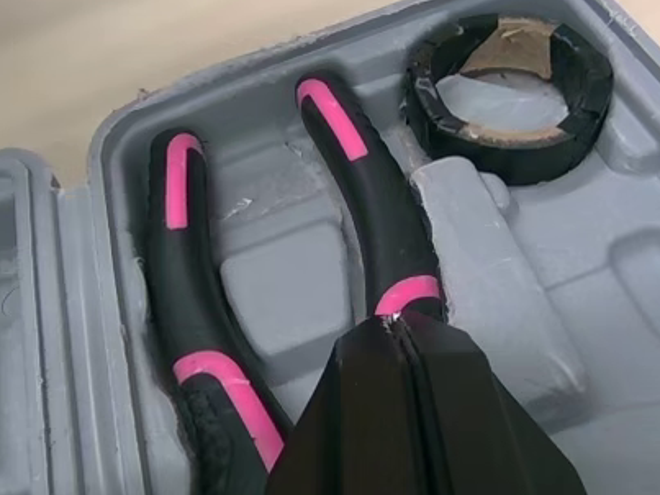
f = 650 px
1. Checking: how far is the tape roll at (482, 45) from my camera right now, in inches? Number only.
5.8
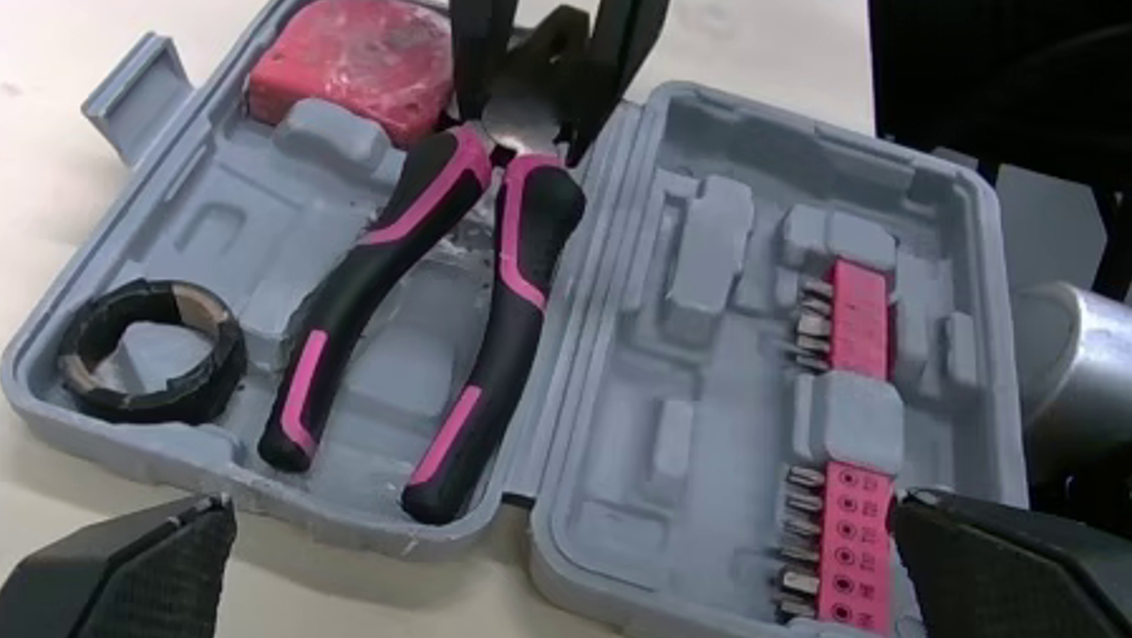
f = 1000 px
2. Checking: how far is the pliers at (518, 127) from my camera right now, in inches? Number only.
10.2
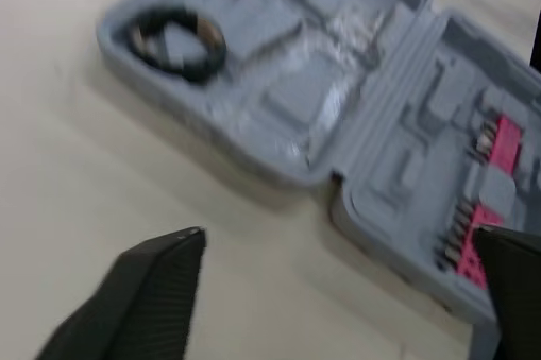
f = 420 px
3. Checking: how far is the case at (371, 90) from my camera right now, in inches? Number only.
8.9
